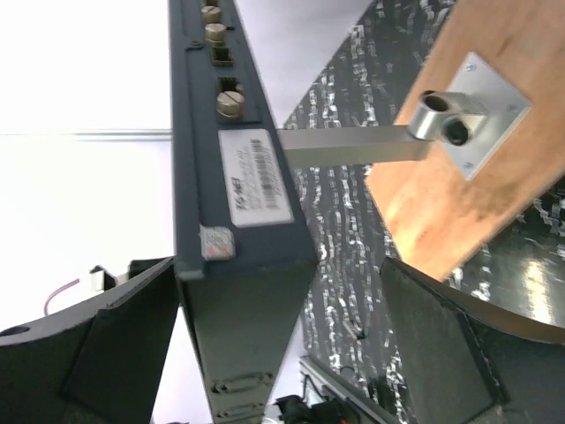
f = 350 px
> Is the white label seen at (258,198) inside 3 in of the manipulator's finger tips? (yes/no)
Yes.
